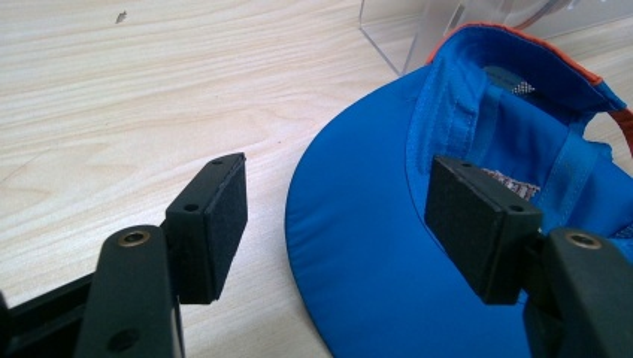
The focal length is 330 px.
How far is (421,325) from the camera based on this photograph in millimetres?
136

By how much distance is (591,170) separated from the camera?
0.468ft

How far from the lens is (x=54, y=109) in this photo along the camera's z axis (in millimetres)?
191

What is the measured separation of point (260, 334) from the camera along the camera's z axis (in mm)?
136

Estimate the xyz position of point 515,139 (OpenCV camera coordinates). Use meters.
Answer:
(0.101, -0.020, 0.163)

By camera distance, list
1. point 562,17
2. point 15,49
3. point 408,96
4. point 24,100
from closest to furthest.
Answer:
point 408,96, point 24,100, point 15,49, point 562,17

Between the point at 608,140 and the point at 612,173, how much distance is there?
0.101 m

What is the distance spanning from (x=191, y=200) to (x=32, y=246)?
0.126 meters

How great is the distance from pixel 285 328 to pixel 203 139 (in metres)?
0.113

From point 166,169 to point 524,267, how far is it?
0.166 metres

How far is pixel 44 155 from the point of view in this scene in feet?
0.569

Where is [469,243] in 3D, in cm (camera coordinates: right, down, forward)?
(4.1, 1.7, 8.6)

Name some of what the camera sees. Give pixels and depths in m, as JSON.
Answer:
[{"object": "brim", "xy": [359, 275], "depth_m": 0.142}]

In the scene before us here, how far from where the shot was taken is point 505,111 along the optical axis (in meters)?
0.167

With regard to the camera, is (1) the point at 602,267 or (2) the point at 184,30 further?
(2) the point at 184,30

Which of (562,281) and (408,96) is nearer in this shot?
(562,281)

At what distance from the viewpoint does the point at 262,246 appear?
0.156 m

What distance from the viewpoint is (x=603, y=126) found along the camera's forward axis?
0.222 meters
